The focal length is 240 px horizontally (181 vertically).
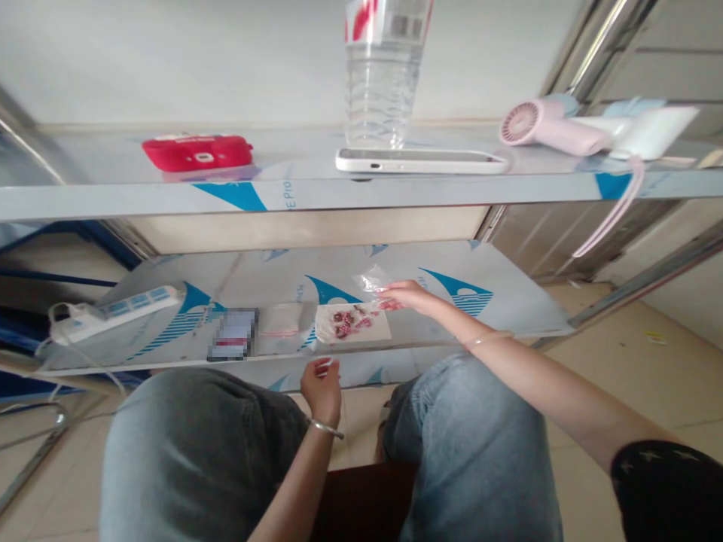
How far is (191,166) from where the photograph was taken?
0.720 ft

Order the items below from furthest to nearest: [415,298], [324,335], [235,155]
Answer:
1. [324,335]
2. [415,298]
3. [235,155]

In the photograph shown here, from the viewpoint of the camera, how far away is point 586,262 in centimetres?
131.7

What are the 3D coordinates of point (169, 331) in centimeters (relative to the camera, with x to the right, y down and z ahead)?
(-44.3, 18.6, 54.9)

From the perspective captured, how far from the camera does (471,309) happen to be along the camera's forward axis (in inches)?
23.54

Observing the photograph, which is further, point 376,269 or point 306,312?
point 306,312

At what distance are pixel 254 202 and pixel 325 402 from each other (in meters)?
0.344

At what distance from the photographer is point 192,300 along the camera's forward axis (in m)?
0.634

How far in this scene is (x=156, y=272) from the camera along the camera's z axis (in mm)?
730

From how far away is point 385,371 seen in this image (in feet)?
2.851

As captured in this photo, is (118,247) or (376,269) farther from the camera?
(118,247)

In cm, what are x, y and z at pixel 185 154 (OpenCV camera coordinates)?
(-15.4, -13.6, 21.0)

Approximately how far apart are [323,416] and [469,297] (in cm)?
49.0

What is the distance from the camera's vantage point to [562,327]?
546 millimetres

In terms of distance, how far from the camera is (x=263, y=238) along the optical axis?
0.806 m

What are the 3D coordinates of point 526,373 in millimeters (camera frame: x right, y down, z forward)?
(166, 137, 243)

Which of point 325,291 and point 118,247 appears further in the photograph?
point 118,247

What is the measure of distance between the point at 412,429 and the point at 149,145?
0.547 m

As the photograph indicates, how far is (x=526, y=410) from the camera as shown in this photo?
9.78 inches

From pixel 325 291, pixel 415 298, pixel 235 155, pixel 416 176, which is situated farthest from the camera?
pixel 325 291

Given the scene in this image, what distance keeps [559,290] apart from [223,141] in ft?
5.899

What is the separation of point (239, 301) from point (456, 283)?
595 mm

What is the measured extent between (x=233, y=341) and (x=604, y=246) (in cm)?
166.8
